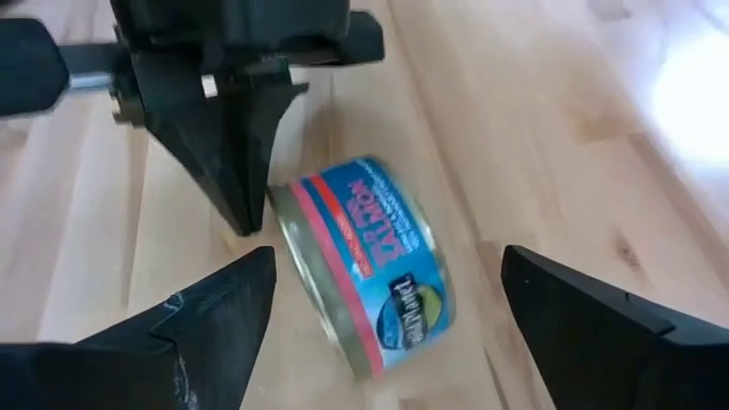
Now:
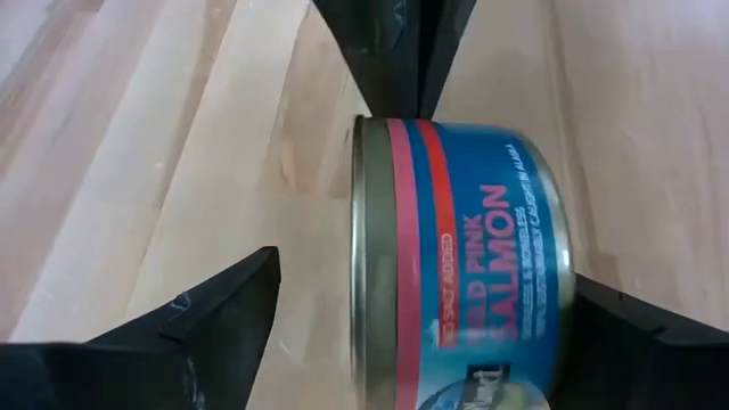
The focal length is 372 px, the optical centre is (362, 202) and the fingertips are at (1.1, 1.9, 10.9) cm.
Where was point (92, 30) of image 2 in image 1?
[23, 164]
